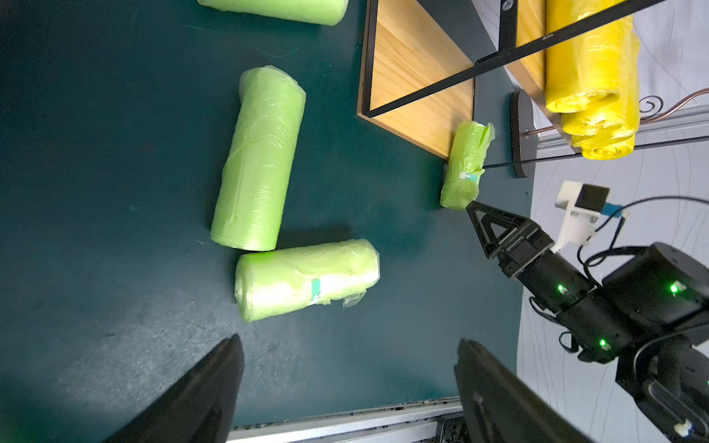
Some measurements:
Move the end effector until it points at the outermost yellow roll at pixel (x=584, y=59) — how far in each direction, sideways and vertical?
Answer: Move the gripper 6.9 inches right and 4.0 inches up.
The light green roll at pixel (x=291, y=279) — left of the gripper or not? Return a boolean.
Answer: true
Tell me the along-axis distance from the gripper's tips to the light green roll at pixel (x=291, y=279).
Answer: The light green roll at pixel (x=291, y=279) is 4.0 inches ahead.
